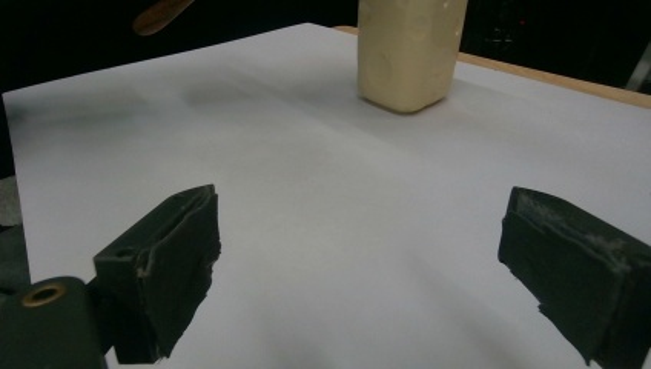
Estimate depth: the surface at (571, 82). 0.437 m.
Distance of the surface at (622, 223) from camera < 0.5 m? Yes
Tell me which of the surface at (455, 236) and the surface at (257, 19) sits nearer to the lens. It looks like the surface at (455, 236) is nearer.
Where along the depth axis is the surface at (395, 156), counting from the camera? 0.281 m or so.
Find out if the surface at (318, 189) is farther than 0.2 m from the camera Yes
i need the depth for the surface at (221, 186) Roughly 0.259 m from the viewpoint.
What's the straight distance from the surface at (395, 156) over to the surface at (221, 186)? 0.143 m
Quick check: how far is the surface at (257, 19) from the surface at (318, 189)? Just about 0.960 m.
